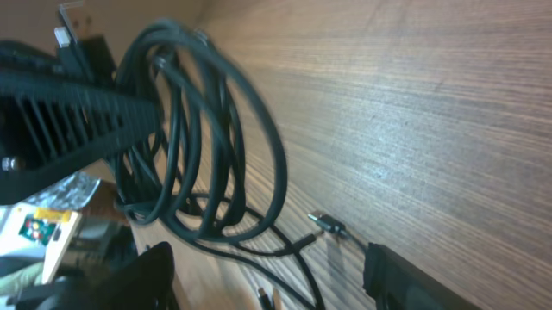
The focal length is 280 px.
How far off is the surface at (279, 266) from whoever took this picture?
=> 27.4 cm
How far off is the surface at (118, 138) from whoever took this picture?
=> 12.9 cm
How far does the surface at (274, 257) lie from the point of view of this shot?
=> 28.2 cm
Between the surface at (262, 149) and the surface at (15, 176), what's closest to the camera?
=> The surface at (15, 176)
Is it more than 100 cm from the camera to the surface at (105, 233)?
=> Yes
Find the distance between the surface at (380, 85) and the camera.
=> 25.6 cm
